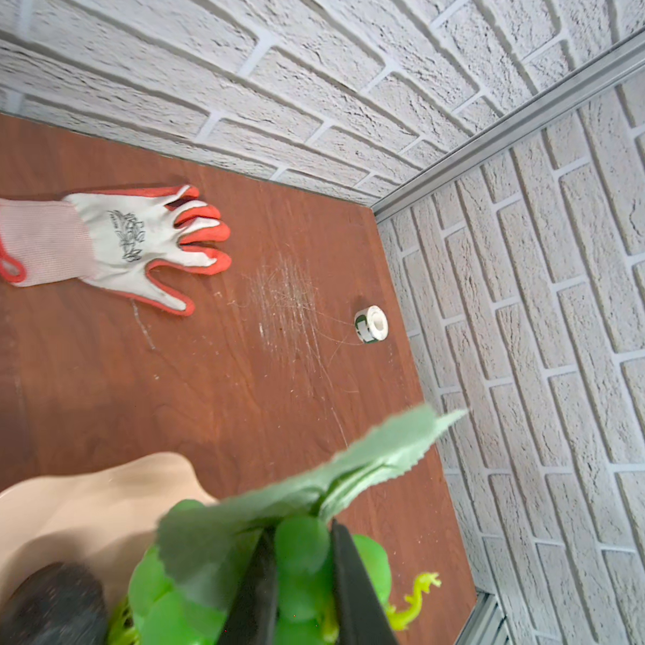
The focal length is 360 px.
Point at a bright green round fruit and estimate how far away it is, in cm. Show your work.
Location: (302, 534)
Edges: (274, 544), (329, 544)
Size in pixels = 329 − 274 = 55 px
Real size ≈ 1.2 cm
Depth = focal length × real size ÷ size in pixels = 360 × 1.2 ÷ 55 = 7.9 cm
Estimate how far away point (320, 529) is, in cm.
8.5
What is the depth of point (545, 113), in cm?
54.3
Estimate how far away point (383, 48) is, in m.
0.391
